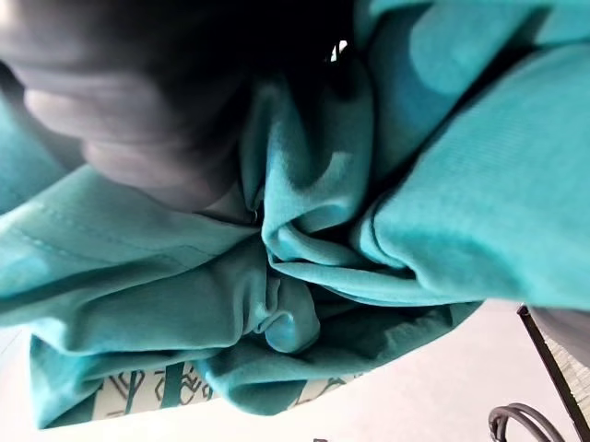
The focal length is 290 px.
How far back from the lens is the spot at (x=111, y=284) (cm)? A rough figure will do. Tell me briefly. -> Looking through the camera, the spot at (x=111, y=284) is about 7 cm away.
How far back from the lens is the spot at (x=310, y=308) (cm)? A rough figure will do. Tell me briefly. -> Looking through the camera, the spot at (x=310, y=308) is about 9 cm away.
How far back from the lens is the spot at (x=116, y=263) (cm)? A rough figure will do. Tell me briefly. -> Looking through the camera, the spot at (x=116, y=263) is about 7 cm away.
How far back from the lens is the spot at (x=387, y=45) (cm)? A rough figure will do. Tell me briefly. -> Looking through the camera, the spot at (x=387, y=45) is about 5 cm away.
